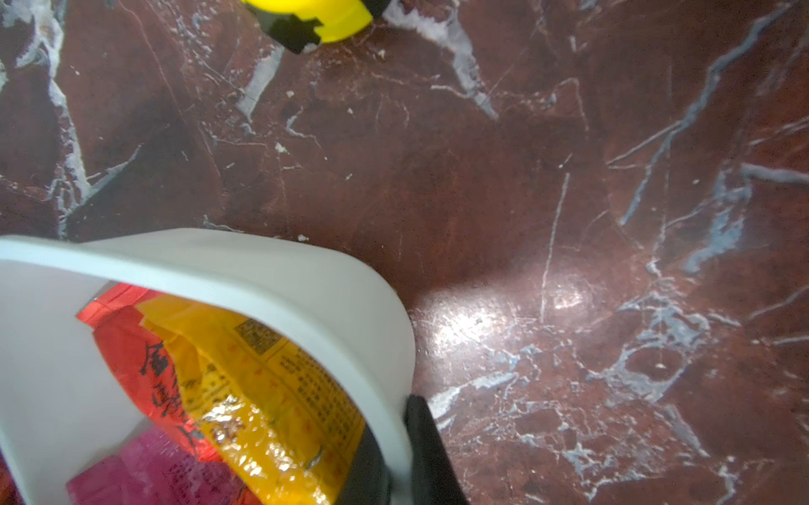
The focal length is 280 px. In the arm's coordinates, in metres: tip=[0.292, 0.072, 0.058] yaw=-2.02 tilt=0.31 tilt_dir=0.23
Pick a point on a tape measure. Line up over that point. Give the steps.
Tape measure: at (301, 23)
Going straight down, the gripper lands at: (418, 335)
Offset right in the image ≈ -0.037 m
Offset up in the image ≈ 0.116 m
Image right, in the arm's axes = (cos(yaw), sin(yaw)) = (cos(-2.02), sin(-2.02)) = (-0.434, -0.901)
Image up, in the arm's axes = (-sin(yaw), cos(yaw)) = (0.901, -0.434)
Move = offset right × image right + offset up × image up = -0.037 × (-0.434, -0.901) + 0.116 × (0.901, -0.434) = (0.121, -0.017) m
Goal = tip + move = (0.292, 0.072) + (0.121, -0.017) = (0.413, 0.055) m
Distance to move = √(0.121² + (-0.017)²) = 0.122 m
Lined up already (within 0.02 m)? 0.122 ≥ 0.02, so no
